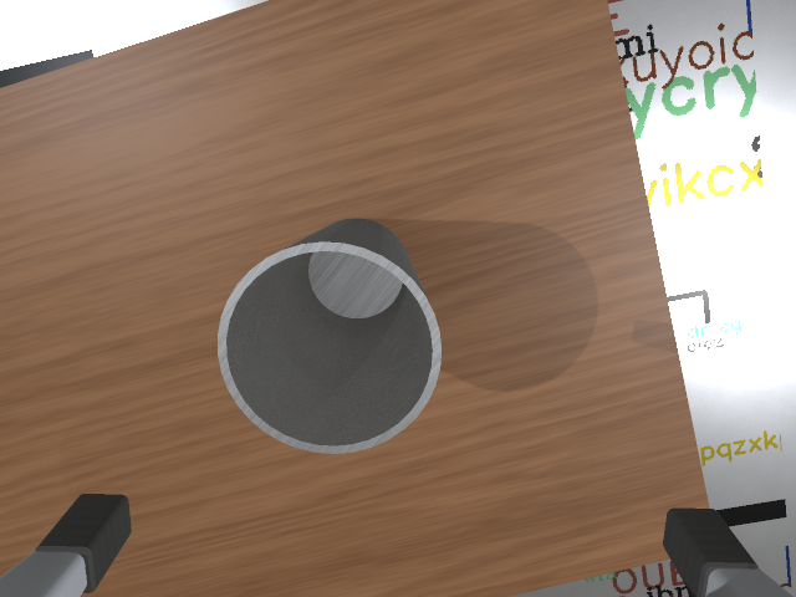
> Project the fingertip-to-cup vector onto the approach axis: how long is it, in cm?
19.2 centimetres
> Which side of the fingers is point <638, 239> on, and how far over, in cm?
Right 11.2 centimetres
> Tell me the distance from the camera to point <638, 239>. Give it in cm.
33.5 centimetres
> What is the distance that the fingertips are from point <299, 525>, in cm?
27.8 centimetres
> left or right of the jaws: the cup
Left
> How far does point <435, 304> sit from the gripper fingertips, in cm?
22.8 centimetres
